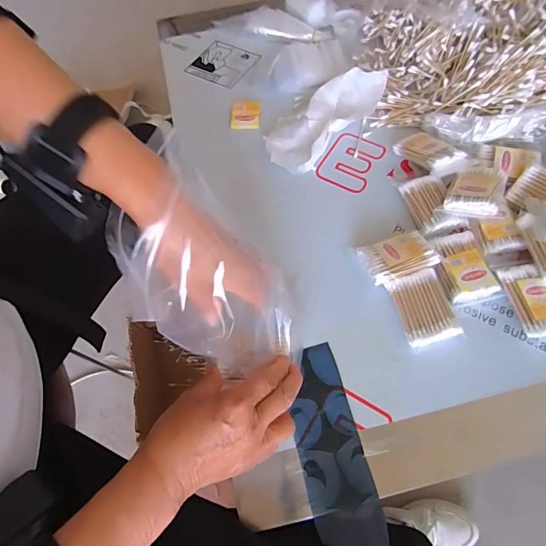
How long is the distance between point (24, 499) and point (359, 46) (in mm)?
672

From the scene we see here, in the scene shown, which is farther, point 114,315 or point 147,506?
point 114,315

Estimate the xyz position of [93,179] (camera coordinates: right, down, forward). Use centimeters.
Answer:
(-11.8, -6.1, 24.3)

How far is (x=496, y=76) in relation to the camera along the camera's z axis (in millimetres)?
450

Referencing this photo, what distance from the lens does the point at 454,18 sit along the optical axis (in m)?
0.465

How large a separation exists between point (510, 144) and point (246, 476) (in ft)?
1.606

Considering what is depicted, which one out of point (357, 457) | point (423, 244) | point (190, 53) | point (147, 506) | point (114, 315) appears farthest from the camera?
point (114, 315)

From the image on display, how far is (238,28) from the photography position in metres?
0.616

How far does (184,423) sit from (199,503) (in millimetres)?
88

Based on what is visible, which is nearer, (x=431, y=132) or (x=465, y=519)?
(x=431, y=132)

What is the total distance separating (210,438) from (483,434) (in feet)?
0.841

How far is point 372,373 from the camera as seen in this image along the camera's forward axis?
0.378 metres

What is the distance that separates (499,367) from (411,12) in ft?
1.563

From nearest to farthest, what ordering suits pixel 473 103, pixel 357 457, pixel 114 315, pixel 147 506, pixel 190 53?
pixel 147 506 → pixel 357 457 → pixel 473 103 → pixel 190 53 → pixel 114 315

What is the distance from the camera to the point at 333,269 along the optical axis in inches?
16.78

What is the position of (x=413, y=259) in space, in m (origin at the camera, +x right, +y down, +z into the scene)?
(0.151, -0.015, 0.398)

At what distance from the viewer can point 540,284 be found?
1.270ft

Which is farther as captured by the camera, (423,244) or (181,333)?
(423,244)

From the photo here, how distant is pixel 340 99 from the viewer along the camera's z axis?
1.685 ft

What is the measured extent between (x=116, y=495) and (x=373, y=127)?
19.97 inches

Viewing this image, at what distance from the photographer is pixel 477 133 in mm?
462

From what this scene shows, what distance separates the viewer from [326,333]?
39.7 centimetres

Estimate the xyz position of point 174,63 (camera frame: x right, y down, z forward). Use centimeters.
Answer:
(-16.0, -34.1, 60.2)
